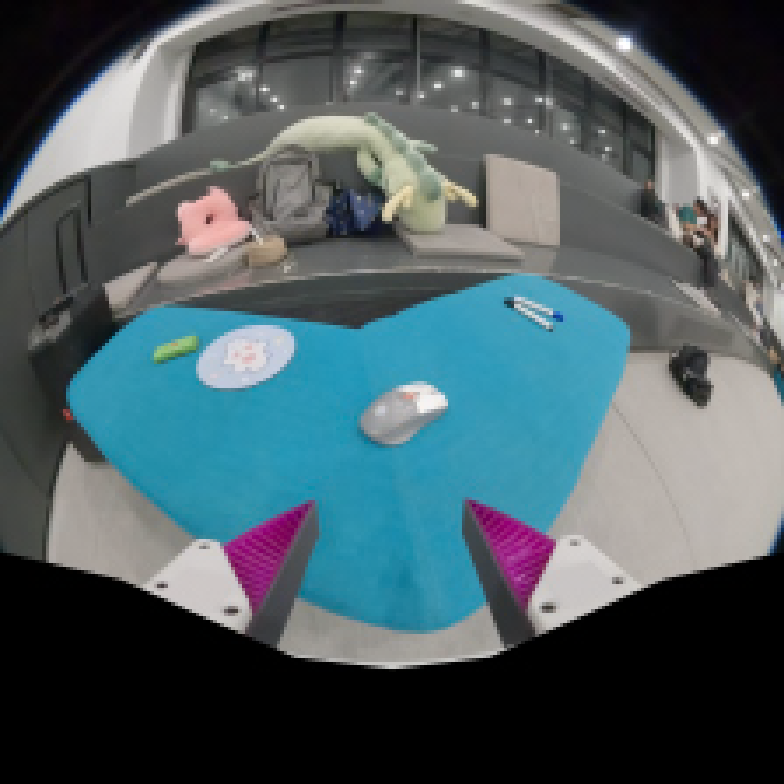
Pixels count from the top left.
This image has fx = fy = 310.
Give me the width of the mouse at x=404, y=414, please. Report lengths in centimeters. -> 5.9
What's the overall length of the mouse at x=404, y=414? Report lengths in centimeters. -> 11.2
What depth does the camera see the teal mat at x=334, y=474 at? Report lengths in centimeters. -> 35.4
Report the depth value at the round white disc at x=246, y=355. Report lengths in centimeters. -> 52.3
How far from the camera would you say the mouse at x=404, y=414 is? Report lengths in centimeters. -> 38.6
